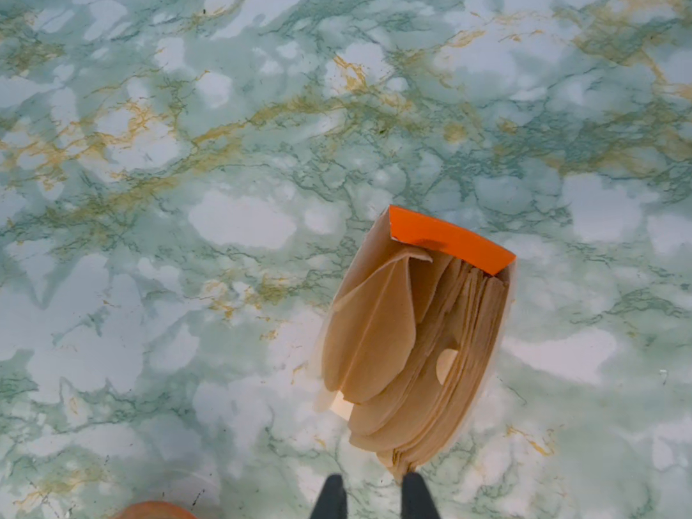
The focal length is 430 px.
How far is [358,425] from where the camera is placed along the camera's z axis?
24.6cm

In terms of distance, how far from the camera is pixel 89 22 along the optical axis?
0.390 meters

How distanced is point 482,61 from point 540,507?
0.872ft

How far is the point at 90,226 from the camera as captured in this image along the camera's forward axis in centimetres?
35.2

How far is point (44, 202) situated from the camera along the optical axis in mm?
368

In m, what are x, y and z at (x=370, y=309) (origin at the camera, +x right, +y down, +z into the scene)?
(0.011, 0.019, 0.175)

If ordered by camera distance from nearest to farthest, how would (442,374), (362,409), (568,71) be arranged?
(442,374) → (362,409) → (568,71)

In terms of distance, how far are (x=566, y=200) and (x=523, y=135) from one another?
0.049 m

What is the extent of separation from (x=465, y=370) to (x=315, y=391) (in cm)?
13.2

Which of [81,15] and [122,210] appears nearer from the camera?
[122,210]

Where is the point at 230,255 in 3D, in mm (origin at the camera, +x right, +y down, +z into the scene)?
(-81, -3, 315)

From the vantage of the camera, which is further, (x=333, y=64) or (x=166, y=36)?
(x=166, y=36)

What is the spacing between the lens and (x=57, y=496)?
319 mm

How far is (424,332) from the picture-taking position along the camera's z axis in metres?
0.183

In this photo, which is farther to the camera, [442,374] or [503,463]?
[503,463]

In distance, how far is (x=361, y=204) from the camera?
29.5cm

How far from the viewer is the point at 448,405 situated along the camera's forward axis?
184 millimetres

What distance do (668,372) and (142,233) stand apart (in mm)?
362

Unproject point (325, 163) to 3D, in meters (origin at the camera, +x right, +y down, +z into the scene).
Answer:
(-0.012, -0.065, 0.308)

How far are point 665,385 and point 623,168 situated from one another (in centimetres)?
12.2

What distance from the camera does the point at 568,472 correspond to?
0.779 ft

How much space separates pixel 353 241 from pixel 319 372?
3.34 inches

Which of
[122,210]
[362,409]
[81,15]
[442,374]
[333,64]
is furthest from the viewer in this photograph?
[81,15]
